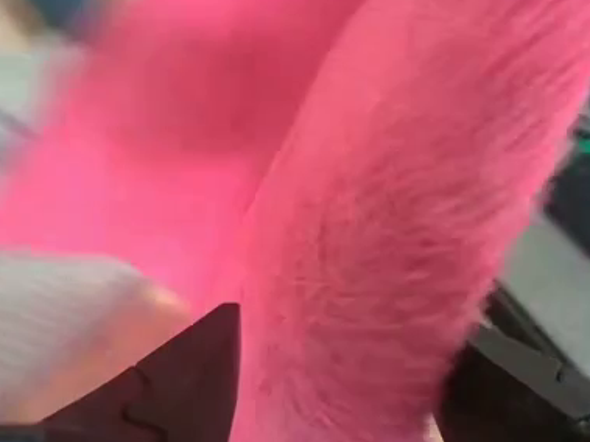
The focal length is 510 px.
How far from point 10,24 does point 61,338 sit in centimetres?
27.1

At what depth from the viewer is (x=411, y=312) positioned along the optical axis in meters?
0.082

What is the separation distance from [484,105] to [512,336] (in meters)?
0.357

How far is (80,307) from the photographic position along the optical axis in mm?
246

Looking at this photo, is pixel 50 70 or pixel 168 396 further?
pixel 50 70

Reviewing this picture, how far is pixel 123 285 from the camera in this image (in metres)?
0.266

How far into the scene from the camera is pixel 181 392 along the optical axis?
65 mm

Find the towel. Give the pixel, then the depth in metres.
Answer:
(407,185), 0.080 metres

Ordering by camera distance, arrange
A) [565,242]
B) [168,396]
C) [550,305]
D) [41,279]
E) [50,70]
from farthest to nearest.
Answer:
[565,242] > [550,305] > [50,70] > [41,279] > [168,396]

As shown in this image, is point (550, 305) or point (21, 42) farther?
point (550, 305)

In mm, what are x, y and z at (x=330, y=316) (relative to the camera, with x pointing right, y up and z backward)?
(6, -17, -89)

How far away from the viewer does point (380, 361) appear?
86mm

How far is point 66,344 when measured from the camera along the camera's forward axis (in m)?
0.231

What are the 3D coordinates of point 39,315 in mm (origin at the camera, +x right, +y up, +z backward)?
(-121, -45, -235)

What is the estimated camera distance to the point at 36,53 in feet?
1.162

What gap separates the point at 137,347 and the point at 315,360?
0.585ft

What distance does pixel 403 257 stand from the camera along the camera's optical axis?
81 millimetres
